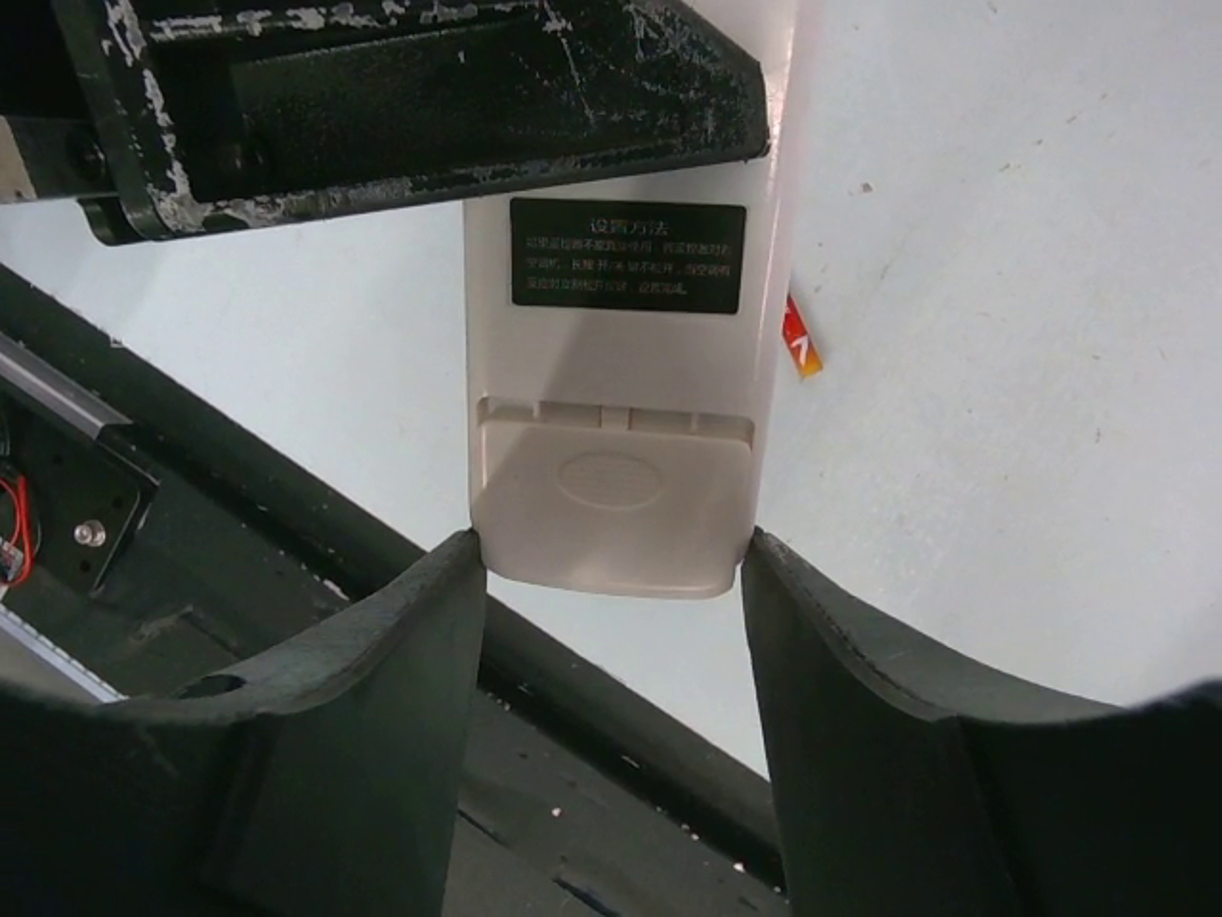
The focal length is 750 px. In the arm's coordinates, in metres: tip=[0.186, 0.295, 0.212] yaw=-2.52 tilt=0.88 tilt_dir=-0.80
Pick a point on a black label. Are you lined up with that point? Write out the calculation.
Black label: at (625, 256)
Spot straight below the gripper: (613, 548)
Error right in the picture: about 0.007 m
Error up in the picture: about 0.051 m
Picture right, in the arm's axes = (cos(yaw), sin(yaw)) = (cos(-2.52), sin(-2.52)) = (-0.813, -0.582)
Picture up, in the arm's axes = (-sin(yaw), cos(yaw)) = (0.582, -0.813)
Move = error right * picture right + error up * picture up = 0.007 * (-0.813, -0.582) + 0.051 * (0.582, -0.813) = (0.024, -0.046) m
New position = tip + move = (0.186, 0.295) + (0.024, -0.046) = (0.210, 0.249) m
Distance to move = sqrt(0.024^2 + (-0.046)^2) = 0.052 m
Lined up (within 0.02 m)? 0.052 >= 0.02, so no
